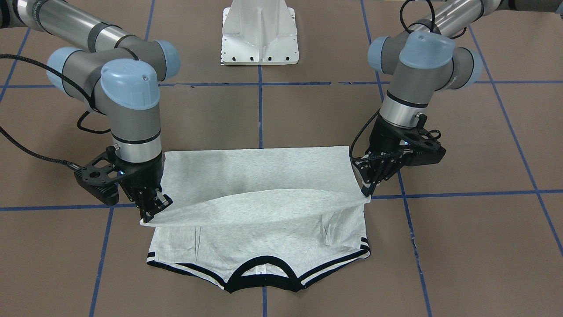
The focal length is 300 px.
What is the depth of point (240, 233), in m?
0.79
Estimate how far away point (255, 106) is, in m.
0.96
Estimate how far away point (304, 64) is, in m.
1.03
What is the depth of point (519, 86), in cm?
105.5
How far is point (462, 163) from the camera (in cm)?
91.6
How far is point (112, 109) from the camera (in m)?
0.46
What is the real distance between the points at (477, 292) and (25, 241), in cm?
114.1
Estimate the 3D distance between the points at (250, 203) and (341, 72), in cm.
56.9
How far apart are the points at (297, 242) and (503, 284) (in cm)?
53.1
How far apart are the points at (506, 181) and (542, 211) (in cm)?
11.8
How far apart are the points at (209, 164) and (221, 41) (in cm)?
47.9
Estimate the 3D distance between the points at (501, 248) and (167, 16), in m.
1.29
